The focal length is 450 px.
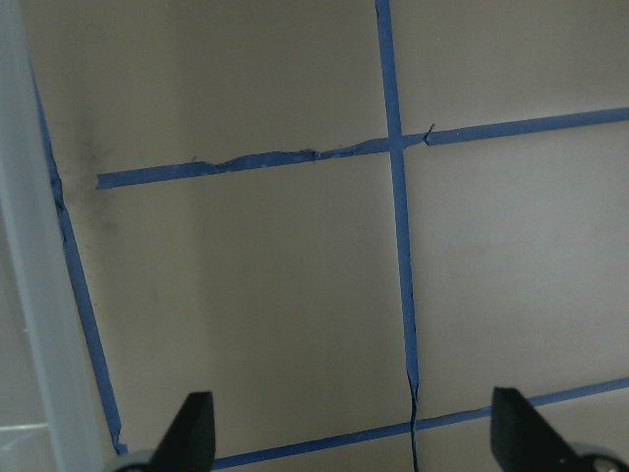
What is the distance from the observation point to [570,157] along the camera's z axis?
0.351 metres

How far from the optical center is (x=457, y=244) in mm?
355

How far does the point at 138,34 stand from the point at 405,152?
0.197 m

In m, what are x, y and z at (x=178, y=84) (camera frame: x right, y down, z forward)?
(-0.095, -0.099, 0.302)

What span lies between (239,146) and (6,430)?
278 mm

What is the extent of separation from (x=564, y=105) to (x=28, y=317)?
16.65 inches

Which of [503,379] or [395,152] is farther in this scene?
[503,379]

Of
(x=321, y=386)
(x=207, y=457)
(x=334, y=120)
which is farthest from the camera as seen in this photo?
(x=321, y=386)

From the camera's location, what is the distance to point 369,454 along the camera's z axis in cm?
38.9

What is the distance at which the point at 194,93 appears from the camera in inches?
12.00

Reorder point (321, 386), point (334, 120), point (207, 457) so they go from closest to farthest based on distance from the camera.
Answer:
point (207, 457) → point (334, 120) → point (321, 386)

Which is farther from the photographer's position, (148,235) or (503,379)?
(503,379)

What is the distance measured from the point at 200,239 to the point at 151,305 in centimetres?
6.1

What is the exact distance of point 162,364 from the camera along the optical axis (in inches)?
13.59

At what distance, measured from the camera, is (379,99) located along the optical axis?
322 millimetres

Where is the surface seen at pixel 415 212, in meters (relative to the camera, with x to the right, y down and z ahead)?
(0.072, -0.015, 0.344)

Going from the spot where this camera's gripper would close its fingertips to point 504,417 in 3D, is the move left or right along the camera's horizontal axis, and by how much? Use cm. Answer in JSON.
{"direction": "right", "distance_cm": 4.4}

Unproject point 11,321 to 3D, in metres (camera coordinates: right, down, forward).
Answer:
(-0.221, 0.063, 0.322)

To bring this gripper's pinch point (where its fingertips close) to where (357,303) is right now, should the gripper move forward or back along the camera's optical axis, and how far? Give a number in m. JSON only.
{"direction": "forward", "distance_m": 0.195}

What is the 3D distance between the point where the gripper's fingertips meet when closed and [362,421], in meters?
0.242

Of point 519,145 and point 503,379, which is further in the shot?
point 503,379

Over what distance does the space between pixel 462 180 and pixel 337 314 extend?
14.0cm

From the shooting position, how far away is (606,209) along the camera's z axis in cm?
36.5

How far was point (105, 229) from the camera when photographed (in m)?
0.317

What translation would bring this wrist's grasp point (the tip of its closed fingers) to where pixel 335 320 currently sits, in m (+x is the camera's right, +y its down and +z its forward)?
(0.001, 0.008, 0.196)

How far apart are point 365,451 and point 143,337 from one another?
0.681ft

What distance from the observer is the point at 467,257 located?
358 mm
